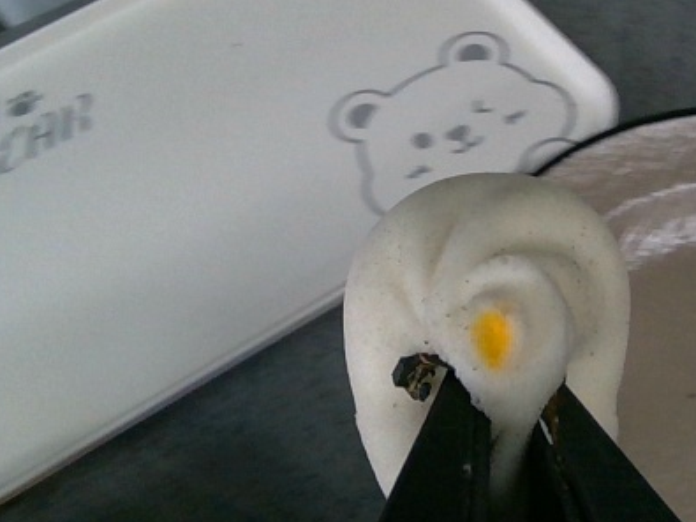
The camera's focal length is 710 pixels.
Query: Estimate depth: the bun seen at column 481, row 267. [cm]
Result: Roughly 8.8 centimetres.
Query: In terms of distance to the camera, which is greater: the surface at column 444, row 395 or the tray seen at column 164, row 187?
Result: The tray seen at column 164, row 187.
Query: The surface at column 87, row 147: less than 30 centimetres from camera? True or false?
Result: False.
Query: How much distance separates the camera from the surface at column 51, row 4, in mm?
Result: Roughly 481 millimetres.
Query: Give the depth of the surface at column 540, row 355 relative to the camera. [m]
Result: Roughly 0.082 metres.
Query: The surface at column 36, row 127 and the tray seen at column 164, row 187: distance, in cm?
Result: Roughly 10.6 centimetres.
